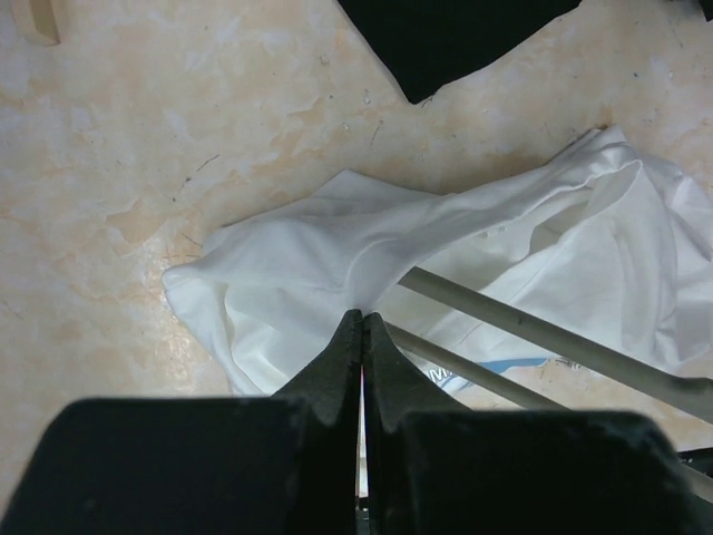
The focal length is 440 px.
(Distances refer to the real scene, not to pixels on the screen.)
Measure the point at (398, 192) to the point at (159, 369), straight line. 22.6 centimetres
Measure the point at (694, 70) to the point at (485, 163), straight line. 16.8 centimetres
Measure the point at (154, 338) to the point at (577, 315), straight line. 29.5 centimetres
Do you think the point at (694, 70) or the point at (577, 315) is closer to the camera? the point at (577, 315)
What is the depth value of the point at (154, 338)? 32.9 centimetres
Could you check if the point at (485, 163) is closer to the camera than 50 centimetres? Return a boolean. true
